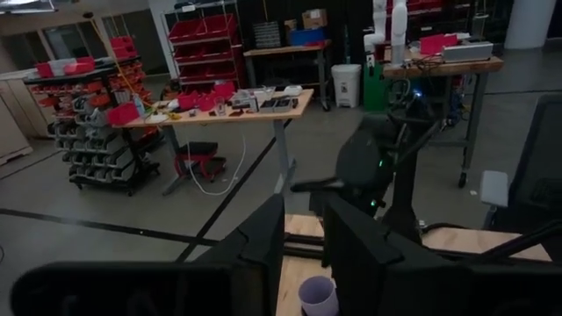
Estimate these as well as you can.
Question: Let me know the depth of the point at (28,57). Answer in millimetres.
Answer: ~5171 mm

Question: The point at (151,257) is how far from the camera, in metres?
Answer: ~2.255 m

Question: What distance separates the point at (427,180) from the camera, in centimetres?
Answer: ~267.2 cm

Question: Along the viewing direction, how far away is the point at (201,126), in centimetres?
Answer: ~483.5 cm

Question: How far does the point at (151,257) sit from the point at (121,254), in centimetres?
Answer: ~31.1 cm

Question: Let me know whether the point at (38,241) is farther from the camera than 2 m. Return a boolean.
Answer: true

